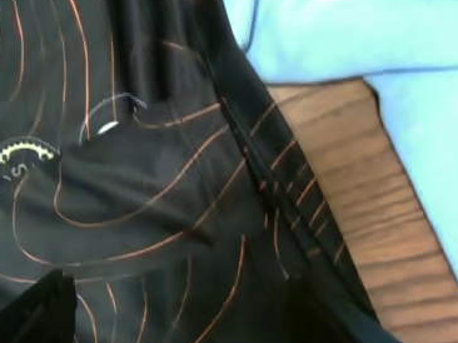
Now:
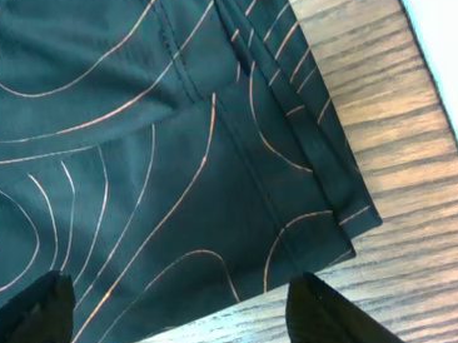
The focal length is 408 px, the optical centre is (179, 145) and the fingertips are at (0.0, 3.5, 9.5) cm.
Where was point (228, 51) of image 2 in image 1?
[256, 199]
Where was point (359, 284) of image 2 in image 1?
out of view
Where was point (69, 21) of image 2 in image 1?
[123, 168]
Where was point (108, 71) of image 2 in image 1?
[154, 212]
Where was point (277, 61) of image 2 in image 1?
[297, 209]
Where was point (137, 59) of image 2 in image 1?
[180, 204]
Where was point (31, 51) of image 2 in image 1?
[89, 190]
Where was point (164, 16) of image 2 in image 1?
[204, 170]
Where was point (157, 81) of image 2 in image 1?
[196, 225]
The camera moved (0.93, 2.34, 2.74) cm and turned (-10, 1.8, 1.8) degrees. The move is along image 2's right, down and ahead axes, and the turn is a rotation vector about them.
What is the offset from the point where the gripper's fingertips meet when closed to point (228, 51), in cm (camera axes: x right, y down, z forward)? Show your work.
In image 1: (256, 199)
Lens distortion: small
Corrected for the turn = (256, 199) rotated by (10, -1.8, -1.8) degrees = (243, 125)
Shift in y = 125 - 51 = 74 px
Pixels from centre = 125 - 145 = -20 px
Depth = (focal length · move down - pixels from centre · move ahead) / shift = (408 · 2.34 - (-20) · 2.74) / 74 = (954.72 - (-54.8)) / 74 = 1009.52 / 74 = 13.6 cm
Right of the camera = (x - centre x) · depth / focal length = (228 - 179) · 13.6 / 408 = 1.6 cm
Down from the camera = (y - centre y) · depth / focal length = (51 - 145) · 13.6 / 408 = -3.1 cm
Offset = (right, down, depth) - fingertips = (1.6, -3.1, 13.6) - (0.0, 3.5, 9.5) = (1.6, -6.6, 4.1) cm
Would closing now pinch that exact spot? no
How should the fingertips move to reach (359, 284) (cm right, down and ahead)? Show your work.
In image 1: out of view, so can't triangulate
Depth ≈ 15.0 cm
Right of the camera = (x - centre x) · depth / focal length = (359 - 179) · 15.0 / 408 = 6.6 cm
Down from the camera = (y - centre y) · depth / focal length = (284 - 145) · 15.0 / 408 = 5.1 cm
Offset = (right, down, depth) - fingertips = (6.6, 5.1, 15.0) - (0.0, 3.5, 9.5) = (6.6, 1.6, 5.5) cm
Would closing now pinch that exact spot? no
